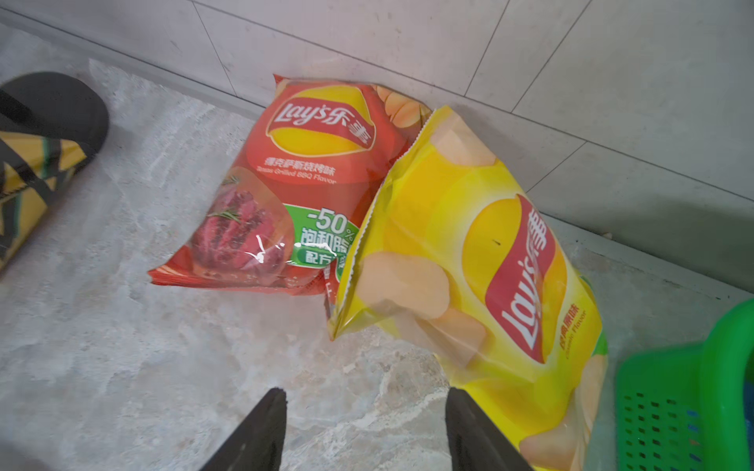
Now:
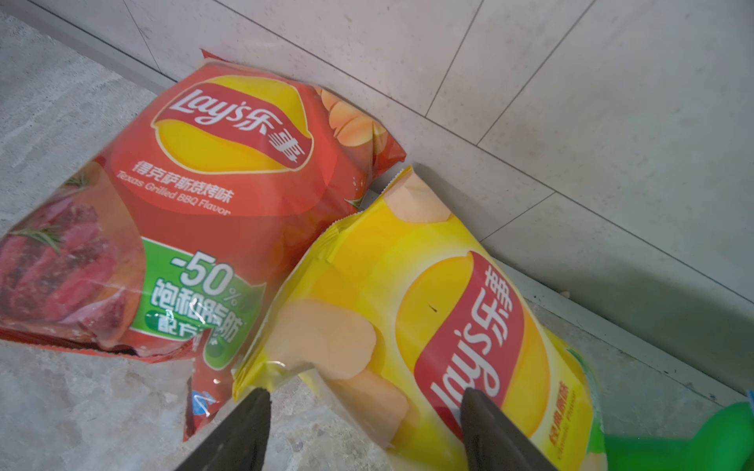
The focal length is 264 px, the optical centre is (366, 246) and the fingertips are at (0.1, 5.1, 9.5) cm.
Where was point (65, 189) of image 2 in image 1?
[225, 187]
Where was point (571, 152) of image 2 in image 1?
[597, 105]
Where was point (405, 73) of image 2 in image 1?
[445, 65]
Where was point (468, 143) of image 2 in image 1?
[503, 111]
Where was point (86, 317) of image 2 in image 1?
[260, 260]
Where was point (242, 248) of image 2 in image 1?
[349, 203]
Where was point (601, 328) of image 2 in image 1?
[646, 262]
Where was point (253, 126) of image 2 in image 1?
[335, 120]
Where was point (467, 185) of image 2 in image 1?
[505, 148]
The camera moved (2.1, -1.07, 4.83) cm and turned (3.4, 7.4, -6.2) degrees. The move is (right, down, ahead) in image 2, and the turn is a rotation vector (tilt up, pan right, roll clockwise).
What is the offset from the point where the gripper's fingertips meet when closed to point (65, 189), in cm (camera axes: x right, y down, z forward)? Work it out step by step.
In image 1: (225, 187)
Lens distortion: small
Corrected for the turn = (225, 187) rotated by (-3.4, -7.4, 6.2) degrees = (187, 181)
Parallax in x = 187 − 65 = 122 px
Pixels from centre = 187 − 366 = -179 px
Depth = (focal length × move right − pixels from centre × move ahead) / parallax = (264 × 2.1 − (-179) × 4.83) / 122 = (554.4 − (-864.57)) / 122 = 1418.97 / 122 = 11.6 cm
Right of the camera = (x − centre x) × depth / focal length = (65 − 366) × 11.6 / 264 = -13.2 cm
Down from the camera = (y − centre y) × depth / focal length = (189 − 246) × 11.6 / 264 = -2.5 cm
Offset = (right, down, depth) − fingertips = (-13.2, -2.5, 11.6) − (0.1, 5.1, 9.5) = (-13.3, -7.6, 2.1) cm
Would the fingertips close on that exact spot? no
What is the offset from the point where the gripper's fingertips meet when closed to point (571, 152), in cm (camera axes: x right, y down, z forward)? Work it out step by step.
In image 1: (597, 105)
Lens distortion: small
Corrected for the turn = (597, 105) rotated by (-3.4, -7.4, 6.2) degrees = (549, 157)
Parallax in x = 549 − 571 = -22 px
Pixels from centre = 549 − 366 = 183 px
Depth = (focal length × move right − pixels from centre × move ahead) / parallax = (264 × 2.1 − 183 × 4.83) / (-22) = (554.4 − 883.89) / (-22) = -329.49 / (-22) = 15.0 cm
Right of the camera ≈ 11.7 cm
Down from the camera ≈ -5.0 cm
Offset = (right, down, depth) − fingertips = (11.7, -5.0, 15.0) − (0.1, 5.1, 9.5) = (11.6, -10.1, 5.5) cm
Would the fingertips close on that exact spot? no
